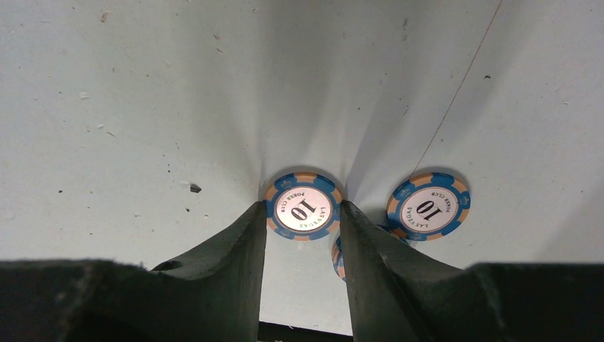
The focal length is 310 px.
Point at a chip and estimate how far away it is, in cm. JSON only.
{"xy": [429, 202], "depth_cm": 14.8}
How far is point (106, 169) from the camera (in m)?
0.141
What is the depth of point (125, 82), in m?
0.121
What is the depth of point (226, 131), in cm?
13.1
